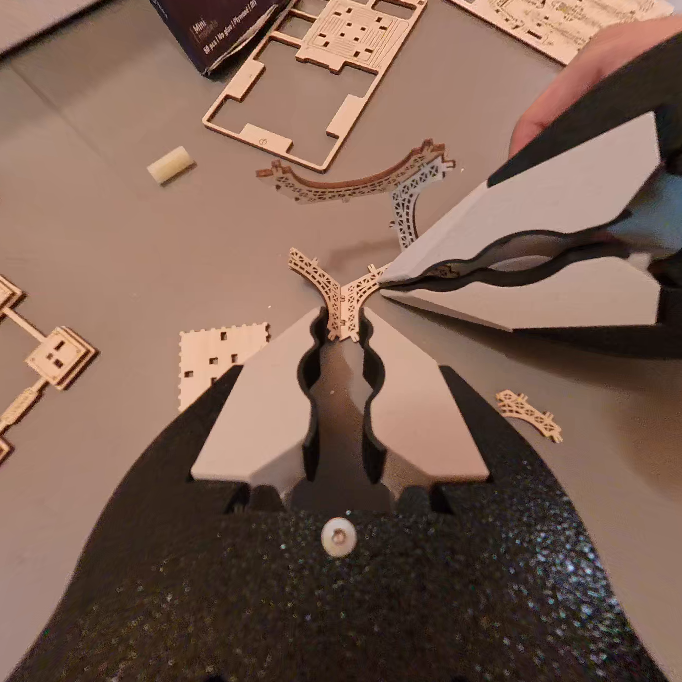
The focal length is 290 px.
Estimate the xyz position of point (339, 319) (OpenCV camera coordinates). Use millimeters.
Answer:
(-1, -11, 152)

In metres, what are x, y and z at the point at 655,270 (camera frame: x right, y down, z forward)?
(0.106, -0.024, 0.097)

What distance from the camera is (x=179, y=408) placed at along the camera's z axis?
14.2 cm

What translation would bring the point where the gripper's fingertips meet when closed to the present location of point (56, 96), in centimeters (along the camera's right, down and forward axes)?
(-19.5, -15.3, 4.3)

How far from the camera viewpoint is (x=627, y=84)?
2.95 inches

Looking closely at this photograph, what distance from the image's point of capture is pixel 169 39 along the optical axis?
20.6cm

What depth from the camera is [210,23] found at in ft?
0.588

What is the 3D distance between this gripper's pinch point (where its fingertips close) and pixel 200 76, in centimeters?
19.8

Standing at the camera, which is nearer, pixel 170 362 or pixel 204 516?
pixel 204 516

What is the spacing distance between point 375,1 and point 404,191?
0.197 meters

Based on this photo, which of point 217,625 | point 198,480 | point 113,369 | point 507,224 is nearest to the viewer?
point 217,625

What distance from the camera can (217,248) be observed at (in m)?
0.166

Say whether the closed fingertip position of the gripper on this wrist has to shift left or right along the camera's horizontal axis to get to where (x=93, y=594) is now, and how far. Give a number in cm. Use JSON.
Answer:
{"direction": "left", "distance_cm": 4.0}

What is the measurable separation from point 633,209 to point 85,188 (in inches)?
10.95

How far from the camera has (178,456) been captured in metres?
0.067

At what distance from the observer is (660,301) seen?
0.091 m

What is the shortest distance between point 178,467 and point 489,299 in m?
0.119

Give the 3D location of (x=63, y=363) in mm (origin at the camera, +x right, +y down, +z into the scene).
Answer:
(-143, 12, 147)

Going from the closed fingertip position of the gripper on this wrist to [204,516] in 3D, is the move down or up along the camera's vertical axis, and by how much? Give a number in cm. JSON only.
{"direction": "down", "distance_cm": 4.9}

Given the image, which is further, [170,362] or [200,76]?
[200,76]

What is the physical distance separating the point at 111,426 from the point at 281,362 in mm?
111

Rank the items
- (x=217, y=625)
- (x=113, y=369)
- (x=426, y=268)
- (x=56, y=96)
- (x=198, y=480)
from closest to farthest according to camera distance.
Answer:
1. (x=217, y=625)
2. (x=198, y=480)
3. (x=426, y=268)
4. (x=113, y=369)
5. (x=56, y=96)

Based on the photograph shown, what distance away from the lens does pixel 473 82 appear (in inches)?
7.44

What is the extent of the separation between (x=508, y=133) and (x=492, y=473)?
0.209 meters

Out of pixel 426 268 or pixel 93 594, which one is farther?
pixel 426 268

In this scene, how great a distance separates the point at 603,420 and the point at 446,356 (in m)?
0.078

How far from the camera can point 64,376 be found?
0.145m
